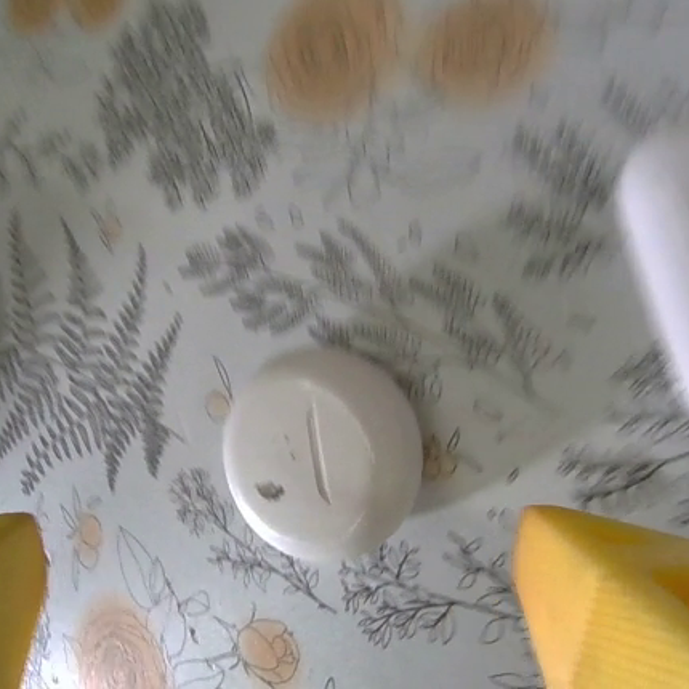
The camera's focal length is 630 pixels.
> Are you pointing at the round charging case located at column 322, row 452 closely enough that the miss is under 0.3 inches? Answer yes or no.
no
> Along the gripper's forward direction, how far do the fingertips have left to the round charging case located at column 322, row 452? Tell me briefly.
The round charging case located at column 322, row 452 is 1.7 inches ahead.
